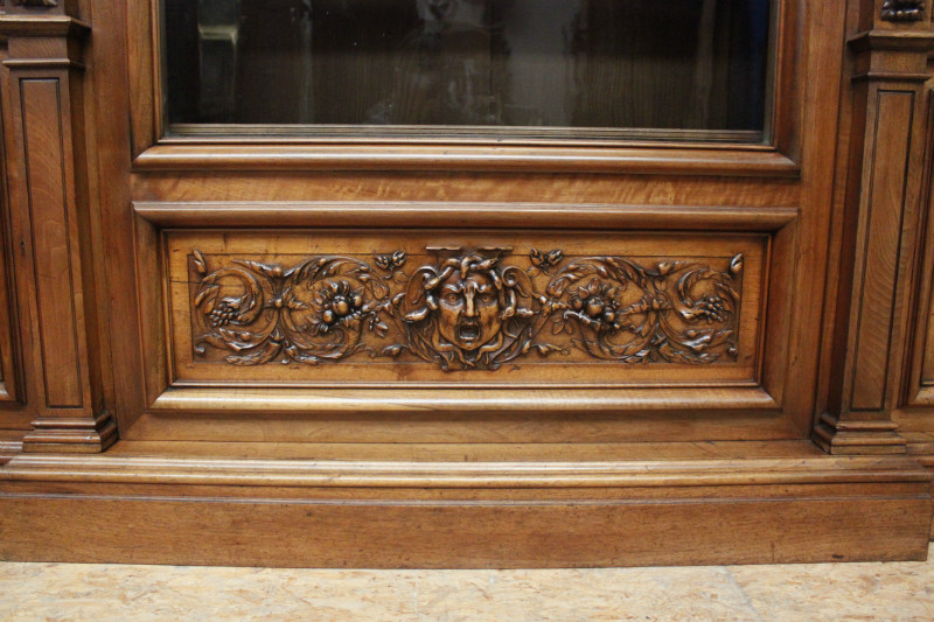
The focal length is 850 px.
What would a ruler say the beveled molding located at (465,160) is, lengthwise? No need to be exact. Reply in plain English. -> around 0.86 meters
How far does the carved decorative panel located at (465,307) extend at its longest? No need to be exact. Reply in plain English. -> It's 0.80 meters long.
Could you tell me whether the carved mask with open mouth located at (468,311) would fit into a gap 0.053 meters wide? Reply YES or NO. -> NO
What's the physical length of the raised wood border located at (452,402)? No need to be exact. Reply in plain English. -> It's about 0.86 meters long.
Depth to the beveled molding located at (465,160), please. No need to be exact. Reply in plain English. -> The depth is 1.11 meters.
